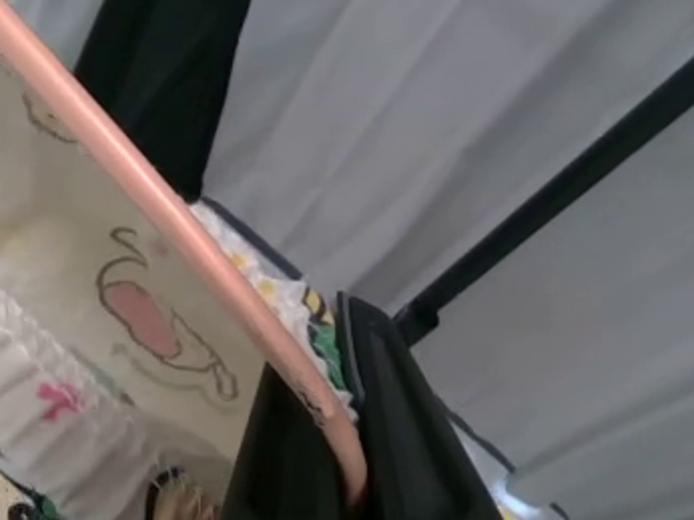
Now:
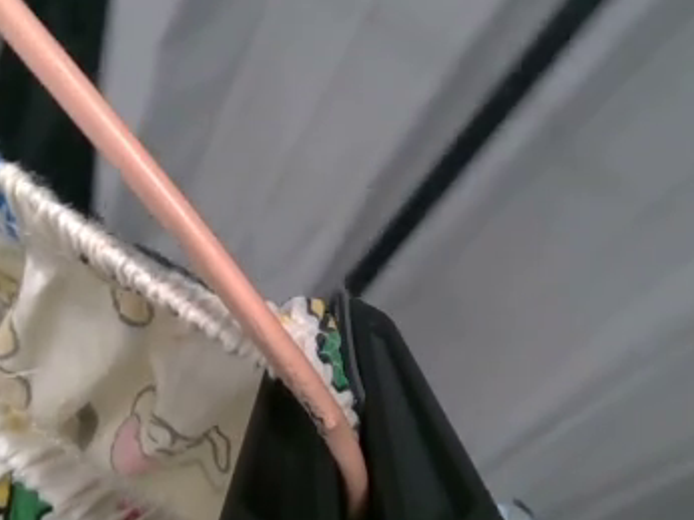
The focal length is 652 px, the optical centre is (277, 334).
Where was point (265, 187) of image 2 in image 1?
[348, 149]
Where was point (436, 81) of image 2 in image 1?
[551, 58]
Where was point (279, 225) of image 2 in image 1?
[356, 191]
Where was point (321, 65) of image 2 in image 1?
[429, 26]
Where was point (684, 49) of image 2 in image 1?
out of view
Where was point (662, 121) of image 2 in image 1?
out of view
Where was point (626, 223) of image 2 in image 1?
out of view
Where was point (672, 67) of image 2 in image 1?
out of view
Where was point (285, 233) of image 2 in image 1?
[361, 200]
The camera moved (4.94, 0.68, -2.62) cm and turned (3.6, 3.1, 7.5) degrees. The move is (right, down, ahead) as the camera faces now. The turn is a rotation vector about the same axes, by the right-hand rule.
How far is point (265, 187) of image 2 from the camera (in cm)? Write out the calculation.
Same point in image 1: (348, 149)
Lens distortion: small
Corrected for the turn = (348, 149) rotated by (-3.6, -3.1, -7.5) degrees = (290, 188)
Disparity in x = 290 − 265 = 25 px
Pixels from centre = 290 − 277 = 13 px
Depth = (focal length × move right − pixels from centre × move ahead) ÷ disparity = (652 × 4.94 − 13 × (-2.62)) ÷ 25 = (3220.88 − (-34.06)) ÷ 25 = 3254.94 ÷ 25 = 130.2 cm
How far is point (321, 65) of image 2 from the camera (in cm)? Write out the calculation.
Same point in image 1: (429, 26)
Lens distortion: small
Corrected for the turn = (429, 26) rotated by (-3.6, -3.1, -7.5) degrees = (352, 63)
Disparity in x = 352 − 321 = 31 px
Pixels from centre = 352 − 277 = 75 px
Depth = (focal length × move right − pixels from centre × move ahead) ÷ disparity = (652 × 4.94 − 75 × (-2.62)) ÷ 31 = (3220.88 − (-196.5)) ÷ 31 = 3417.38 ÷ 31 = 110.2 cm
